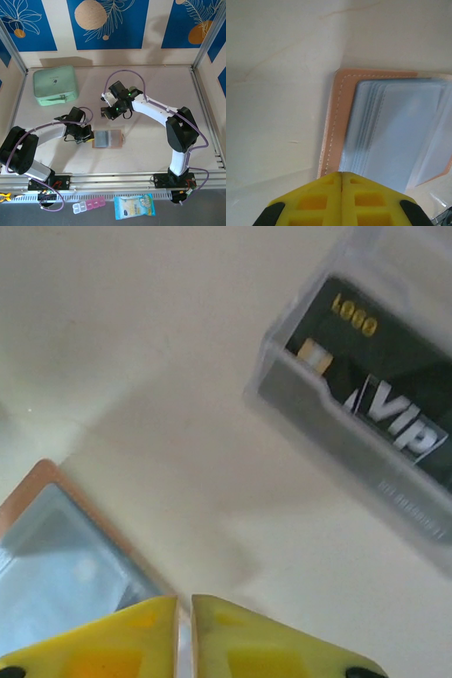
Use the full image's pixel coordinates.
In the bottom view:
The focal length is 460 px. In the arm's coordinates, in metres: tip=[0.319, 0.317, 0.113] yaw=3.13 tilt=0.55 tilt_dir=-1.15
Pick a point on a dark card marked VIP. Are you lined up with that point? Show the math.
Dark card marked VIP: pixel (403, 425)
Where the gripper would land: (243, 543)
Offset right in the picture ≈ 0.053 m
Offset up in the picture ≈ 0.044 m
Picture right, in the arm's axes = (cos(yaw), sin(yaw)) = (cos(3.13), sin(3.13)) = (-1.000, 0.012)
Picture up, in the arm's axes = (-sin(yaw), cos(yaw)) = (-0.012, -1.000)
Move = offset right × picture right + offset up × picture up = 0.053 × (-1.000, 0.012) + 0.044 × (-0.012, -1.000) = (-0.054, -0.043) m
Target = tip + move = (0.319, 0.317) + (-0.054, -0.043) = (0.265, 0.274) m
Distance to move = √((-0.054)² + (-0.043)²) = 0.069 m
Lined up (within 0.02 m)? 0.069 ≥ 0.02, so no
